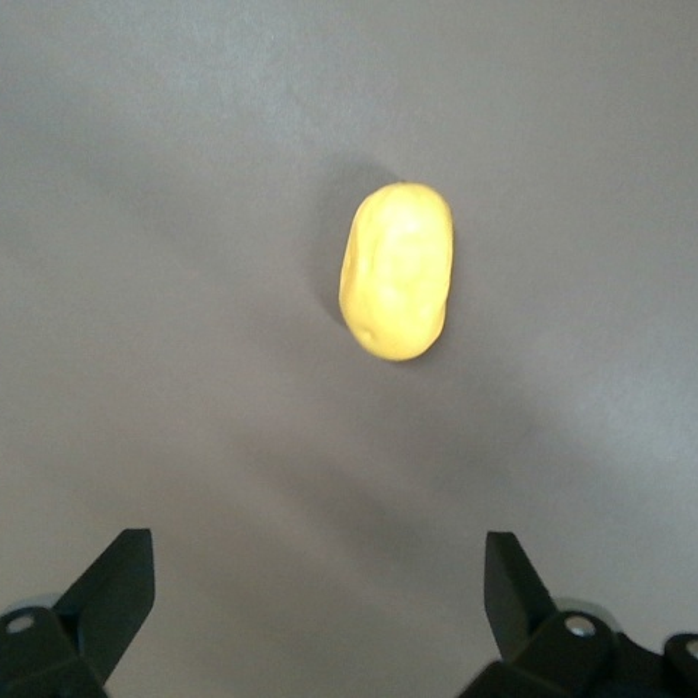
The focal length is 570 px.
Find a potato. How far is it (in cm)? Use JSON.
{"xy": [400, 243], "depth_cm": 25.3}
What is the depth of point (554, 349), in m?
0.333
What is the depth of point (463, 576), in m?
0.369
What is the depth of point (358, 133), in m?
0.309
